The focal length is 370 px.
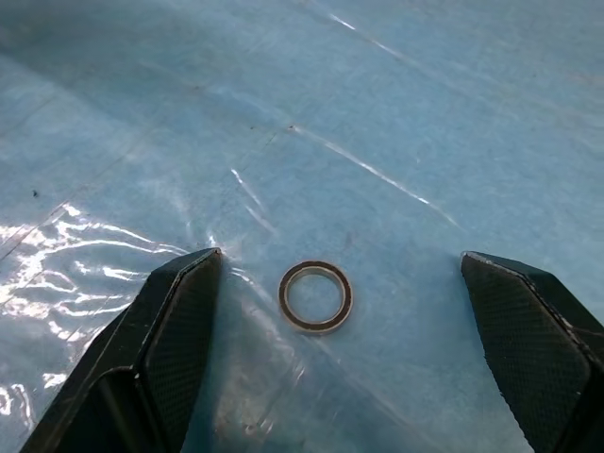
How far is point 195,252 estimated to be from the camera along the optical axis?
0.342ft

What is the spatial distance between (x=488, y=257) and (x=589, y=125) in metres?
0.099

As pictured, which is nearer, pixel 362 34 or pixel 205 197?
pixel 205 197

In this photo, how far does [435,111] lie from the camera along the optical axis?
0.145m

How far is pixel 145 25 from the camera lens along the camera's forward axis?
156mm

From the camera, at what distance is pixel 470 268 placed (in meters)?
0.099

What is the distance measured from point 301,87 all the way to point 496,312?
106 millimetres

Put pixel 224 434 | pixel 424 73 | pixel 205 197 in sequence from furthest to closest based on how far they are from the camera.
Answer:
pixel 424 73
pixel 205 197
pixel 224 434

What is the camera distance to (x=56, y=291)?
10.1cm

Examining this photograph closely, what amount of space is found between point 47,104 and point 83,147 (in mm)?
26

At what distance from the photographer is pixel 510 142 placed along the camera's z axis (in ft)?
0.457

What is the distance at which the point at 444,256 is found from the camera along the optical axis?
11.4cm

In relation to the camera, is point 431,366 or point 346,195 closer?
point 431,366

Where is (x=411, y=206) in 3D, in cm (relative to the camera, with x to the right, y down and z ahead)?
(3.7, -0.7, 12.2)

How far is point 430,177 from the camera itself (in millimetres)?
128

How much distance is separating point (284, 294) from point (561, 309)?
64 mm

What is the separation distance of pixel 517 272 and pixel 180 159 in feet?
0.337

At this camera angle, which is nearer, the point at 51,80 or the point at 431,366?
the point at 431,366

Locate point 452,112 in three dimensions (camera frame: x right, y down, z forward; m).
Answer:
(0.060, -0.045, 0.145)

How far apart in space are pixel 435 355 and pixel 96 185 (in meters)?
0.113

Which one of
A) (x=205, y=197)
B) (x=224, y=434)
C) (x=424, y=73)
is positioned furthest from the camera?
(x=424, y=73)

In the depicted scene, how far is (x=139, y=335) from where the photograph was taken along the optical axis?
63mm

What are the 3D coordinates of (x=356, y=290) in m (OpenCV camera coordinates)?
(0.016, 0.018, 0.106)
